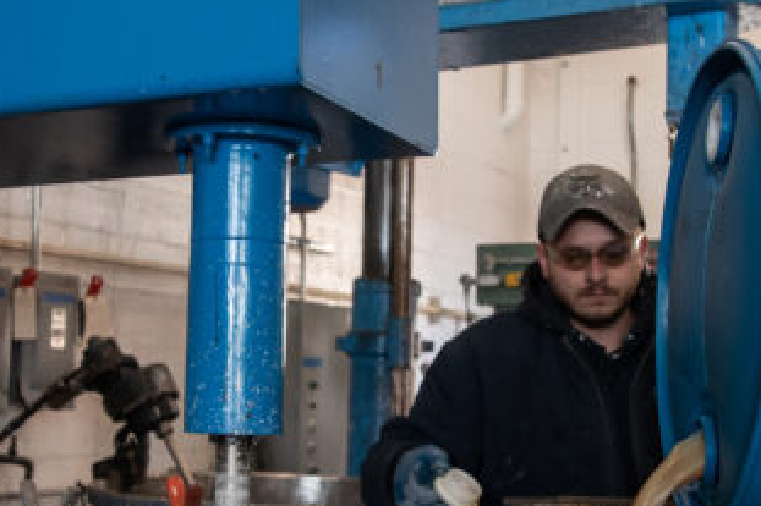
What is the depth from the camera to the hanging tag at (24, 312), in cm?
284.6
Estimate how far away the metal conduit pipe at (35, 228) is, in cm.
298.6
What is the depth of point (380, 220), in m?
3.260
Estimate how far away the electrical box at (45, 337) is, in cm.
290.6
